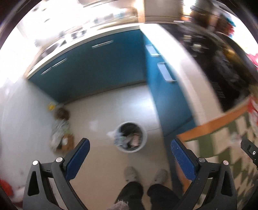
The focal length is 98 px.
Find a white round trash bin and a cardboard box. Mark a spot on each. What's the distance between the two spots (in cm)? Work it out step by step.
White round trash bin: at (144, 139), depth ≈ 70.9 cm
Cardboard box: at (68, 143), depth ≈ 91.4 cm
Difference across the image ≈ 82.9 cm
Depth difference = 91.4 - 70.9 = 20.5 cm
Total distance = sqrt(difference across the image^2 + depth difference^2) = sqrt(82.9^2 + 20.5^2) = 85.4 cm
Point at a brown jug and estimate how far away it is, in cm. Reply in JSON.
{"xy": [61, 114], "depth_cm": 103.3}
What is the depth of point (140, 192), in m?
0.549
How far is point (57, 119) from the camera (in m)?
1.018
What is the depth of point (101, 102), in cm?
120.0
